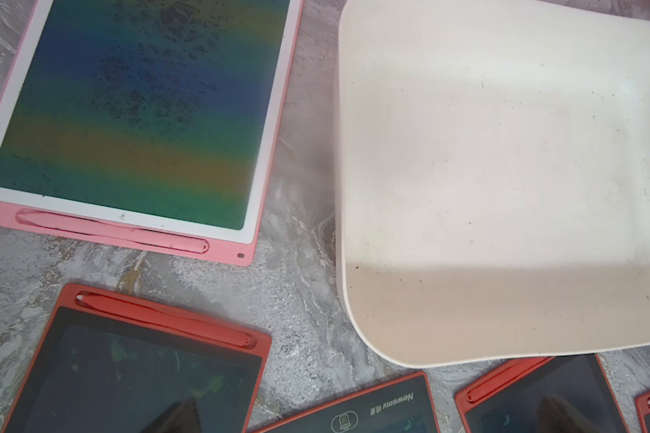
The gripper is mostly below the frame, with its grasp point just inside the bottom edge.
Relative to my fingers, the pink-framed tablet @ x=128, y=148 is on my left.
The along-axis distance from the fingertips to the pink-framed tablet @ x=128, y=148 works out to 194 millimetres.
